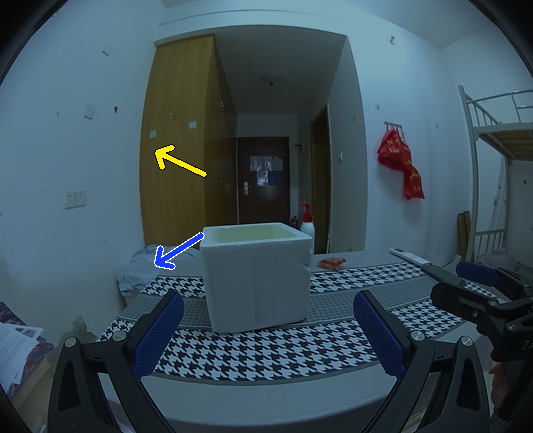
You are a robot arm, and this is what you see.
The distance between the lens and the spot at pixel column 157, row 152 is 1.42 metres.
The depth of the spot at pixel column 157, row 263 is 1.29 metres.
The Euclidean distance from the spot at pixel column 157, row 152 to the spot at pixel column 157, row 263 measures 0.89 metres.
